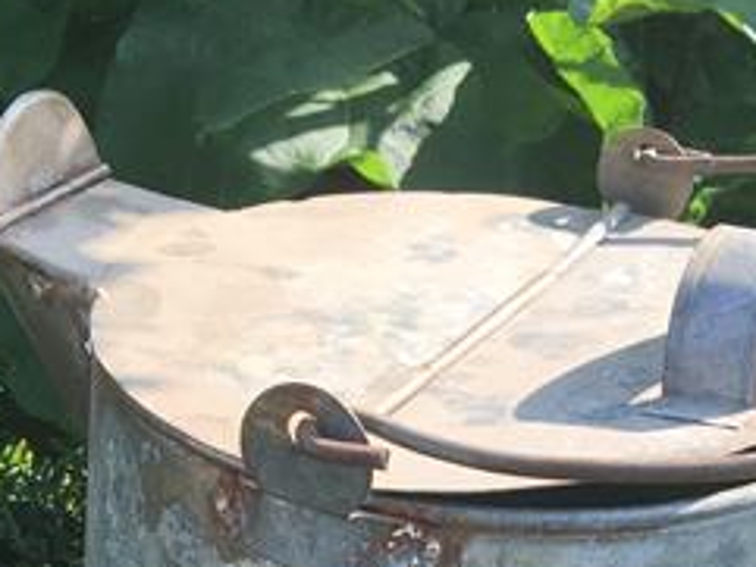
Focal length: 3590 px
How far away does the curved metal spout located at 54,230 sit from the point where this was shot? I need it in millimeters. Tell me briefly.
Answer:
Approximately 1027 mm.
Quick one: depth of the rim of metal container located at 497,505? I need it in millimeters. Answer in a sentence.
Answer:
That's 904 mm.
